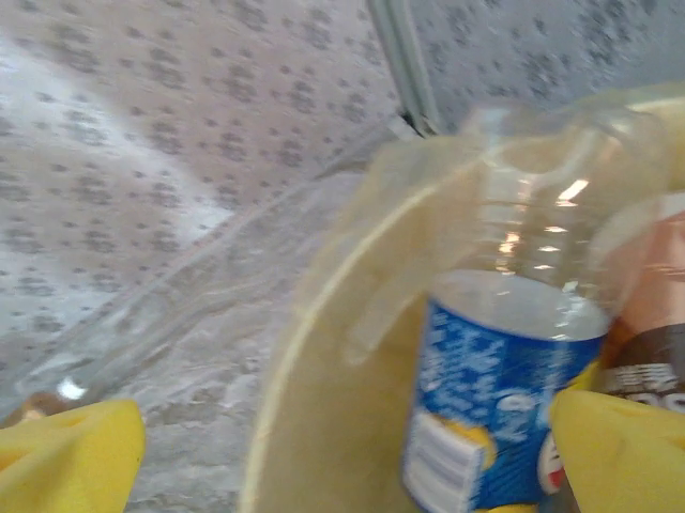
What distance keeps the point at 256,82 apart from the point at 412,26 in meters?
0.204

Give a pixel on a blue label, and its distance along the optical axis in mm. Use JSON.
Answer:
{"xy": [492, 417], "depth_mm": 125}

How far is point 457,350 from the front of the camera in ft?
0.423

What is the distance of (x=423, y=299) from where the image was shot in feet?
0.666

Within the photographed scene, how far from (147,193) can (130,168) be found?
0.147 ft

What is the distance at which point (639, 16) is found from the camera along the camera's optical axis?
0.232 meters

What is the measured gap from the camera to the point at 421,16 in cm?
47.5

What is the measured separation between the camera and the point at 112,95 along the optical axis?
0.461m

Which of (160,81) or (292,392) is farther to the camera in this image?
(160,81)

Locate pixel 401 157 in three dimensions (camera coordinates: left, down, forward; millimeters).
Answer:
(-25, -43, 182)

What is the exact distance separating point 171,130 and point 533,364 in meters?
0.516

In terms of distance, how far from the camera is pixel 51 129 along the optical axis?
459 mm

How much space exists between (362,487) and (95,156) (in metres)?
0.496

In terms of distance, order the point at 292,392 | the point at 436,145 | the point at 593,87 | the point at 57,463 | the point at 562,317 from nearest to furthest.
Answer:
the point at 57,463, the point at 562,317, the point at 292,392, the point at 436,145, the point at 593,87

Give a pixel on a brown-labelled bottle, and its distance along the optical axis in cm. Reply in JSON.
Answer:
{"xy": [655, 321], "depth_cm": 12.6}

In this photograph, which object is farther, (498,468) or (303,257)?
(303,257)

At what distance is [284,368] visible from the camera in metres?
0.150

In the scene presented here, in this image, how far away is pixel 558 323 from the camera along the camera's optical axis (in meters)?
0.120

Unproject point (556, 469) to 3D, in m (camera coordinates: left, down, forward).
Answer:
(-0.067, 0.068, 0.131)
